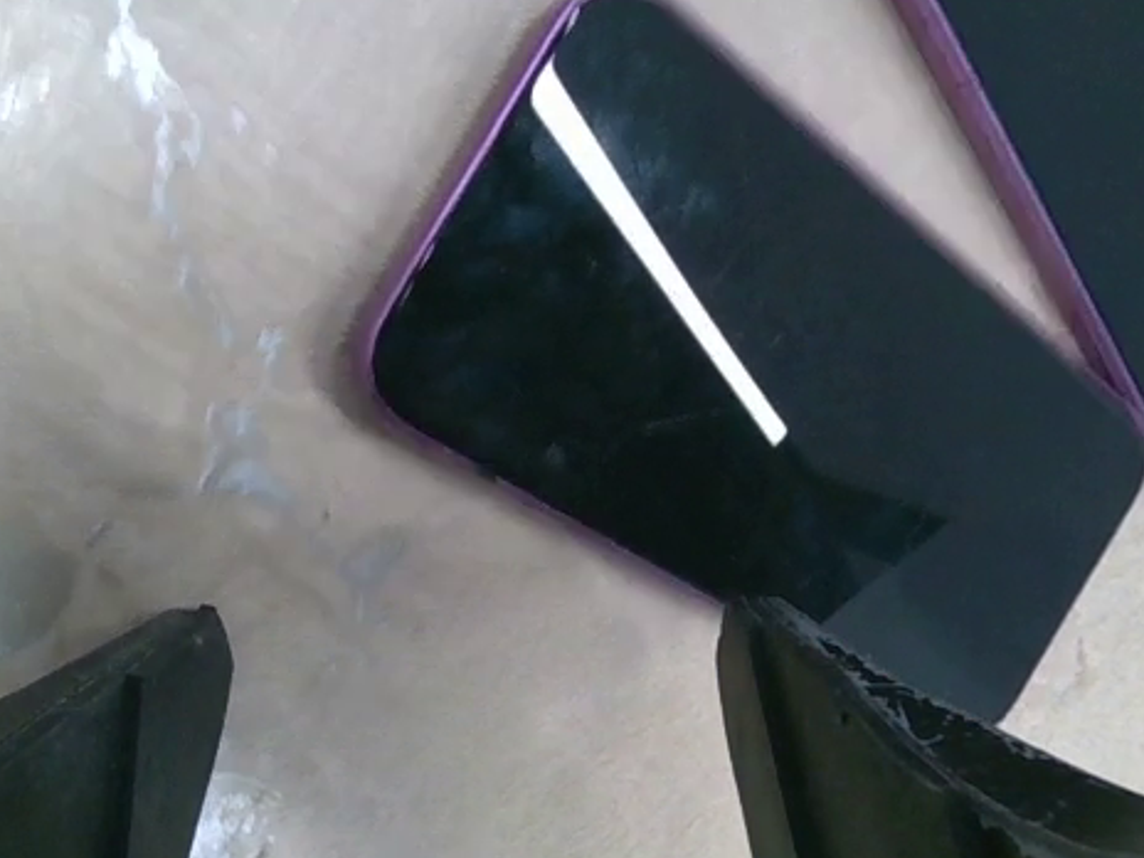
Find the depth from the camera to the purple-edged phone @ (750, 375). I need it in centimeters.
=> The depth of the purple-edged phone @ (750, 375) is 17 centimeters.
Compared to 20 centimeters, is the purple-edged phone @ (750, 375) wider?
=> No.
